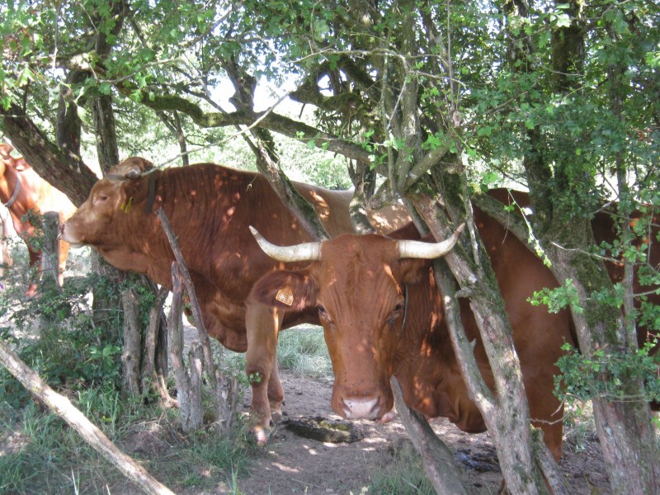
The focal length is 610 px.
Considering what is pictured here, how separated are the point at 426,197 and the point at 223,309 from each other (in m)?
3.14

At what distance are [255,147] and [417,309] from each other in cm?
199

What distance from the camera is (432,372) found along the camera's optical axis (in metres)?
4.76

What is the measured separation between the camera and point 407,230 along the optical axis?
4961 mm

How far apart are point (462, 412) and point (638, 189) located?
2.12 m

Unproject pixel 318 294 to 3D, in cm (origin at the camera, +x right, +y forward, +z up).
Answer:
(-8, 426, -33)

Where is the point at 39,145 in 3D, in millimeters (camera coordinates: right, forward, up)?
(-2864, 5992, 1003)

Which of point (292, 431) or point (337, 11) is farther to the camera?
point (292, 431)

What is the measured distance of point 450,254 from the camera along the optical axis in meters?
4.09

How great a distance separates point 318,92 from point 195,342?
273cm

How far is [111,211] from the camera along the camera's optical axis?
20.5 feet

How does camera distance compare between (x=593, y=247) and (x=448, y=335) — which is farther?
(x=448, y=335)

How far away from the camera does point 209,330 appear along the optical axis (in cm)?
679

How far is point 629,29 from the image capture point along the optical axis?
141 inches

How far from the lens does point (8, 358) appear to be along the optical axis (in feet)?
11.8

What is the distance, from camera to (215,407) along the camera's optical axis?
227 inches

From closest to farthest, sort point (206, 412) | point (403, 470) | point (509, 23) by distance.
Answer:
1. point (509, 23)
2. point (403, 470)
3. point (206, 412)

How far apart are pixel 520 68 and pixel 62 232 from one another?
4891 millimetres

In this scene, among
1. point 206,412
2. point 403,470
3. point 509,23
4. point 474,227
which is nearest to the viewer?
point 509,23

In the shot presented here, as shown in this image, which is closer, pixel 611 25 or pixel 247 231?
pixel 611 25

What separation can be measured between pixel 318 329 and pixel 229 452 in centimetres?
536

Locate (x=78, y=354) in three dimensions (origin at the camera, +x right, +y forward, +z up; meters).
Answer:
(-2.57, 6.23, -1.09)

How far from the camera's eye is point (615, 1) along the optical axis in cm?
318
